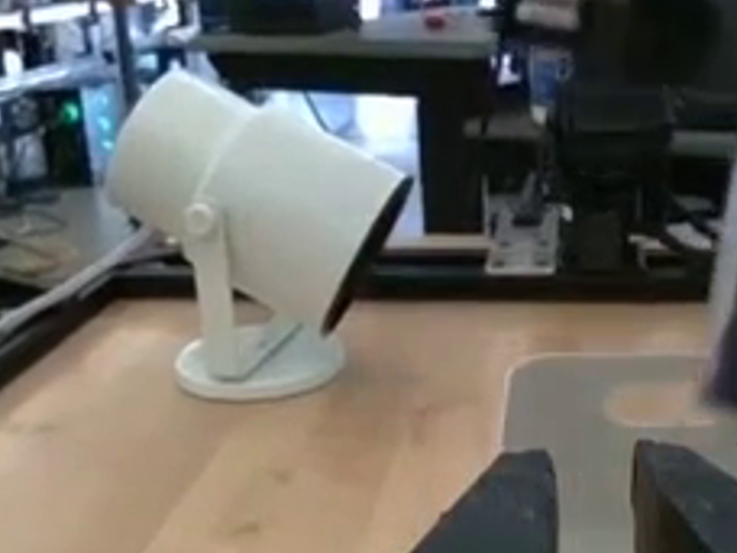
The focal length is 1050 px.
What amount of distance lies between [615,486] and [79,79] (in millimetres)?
4228

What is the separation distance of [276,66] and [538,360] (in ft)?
3.085

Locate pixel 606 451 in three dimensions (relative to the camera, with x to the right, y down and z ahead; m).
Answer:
(0.102, 0.075, 0.441)

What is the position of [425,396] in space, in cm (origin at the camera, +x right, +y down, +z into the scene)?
(3.5, 7.0, 61.6)

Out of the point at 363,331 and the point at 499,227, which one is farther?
the point at 499,227

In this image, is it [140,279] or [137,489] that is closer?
[137,489]

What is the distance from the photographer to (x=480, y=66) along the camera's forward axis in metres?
1.178

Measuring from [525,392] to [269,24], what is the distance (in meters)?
1.017

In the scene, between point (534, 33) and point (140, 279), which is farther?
point (140, 279)

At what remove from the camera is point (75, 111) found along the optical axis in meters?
4.541

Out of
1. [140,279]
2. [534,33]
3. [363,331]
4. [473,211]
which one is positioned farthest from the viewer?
[473,211]

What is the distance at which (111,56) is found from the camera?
459.0 cm

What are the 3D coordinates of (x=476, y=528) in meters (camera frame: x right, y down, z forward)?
(0.009, 0.020, 0.083)

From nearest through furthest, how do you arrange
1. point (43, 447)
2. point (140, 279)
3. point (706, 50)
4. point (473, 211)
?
point (706, 50) → point (43, 447) → point (140, 279) → point (473, 211)

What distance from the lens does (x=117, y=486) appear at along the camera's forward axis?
21.17 inches

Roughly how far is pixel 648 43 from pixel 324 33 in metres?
1.059

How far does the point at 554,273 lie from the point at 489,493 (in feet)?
2.231

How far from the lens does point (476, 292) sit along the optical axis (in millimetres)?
775

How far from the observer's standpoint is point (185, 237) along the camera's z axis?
0.595m

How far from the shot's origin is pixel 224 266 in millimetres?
598

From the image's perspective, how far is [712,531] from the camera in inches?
3.14

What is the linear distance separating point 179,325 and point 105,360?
0.067m

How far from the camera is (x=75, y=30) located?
459.6 centimetres
